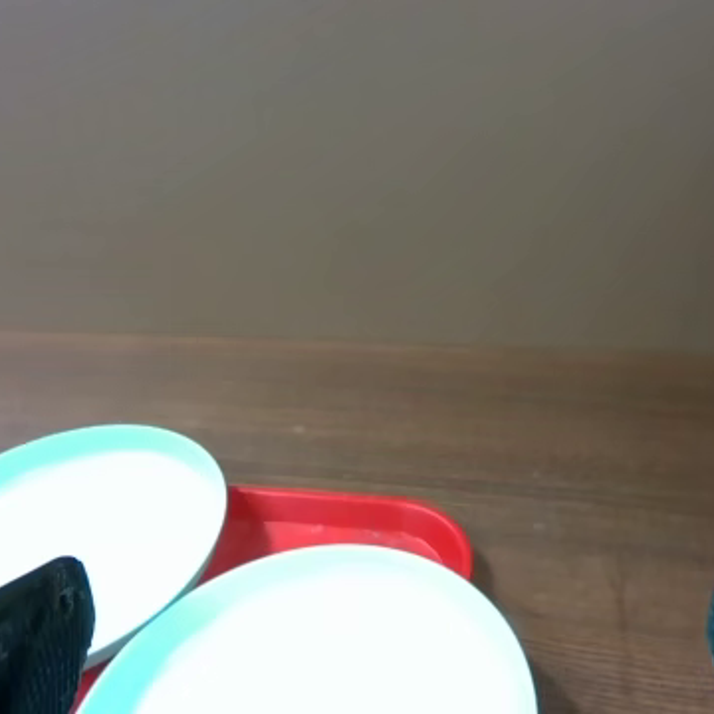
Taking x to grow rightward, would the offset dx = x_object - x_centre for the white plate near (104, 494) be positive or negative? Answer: negative
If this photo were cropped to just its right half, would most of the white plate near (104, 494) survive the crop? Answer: no
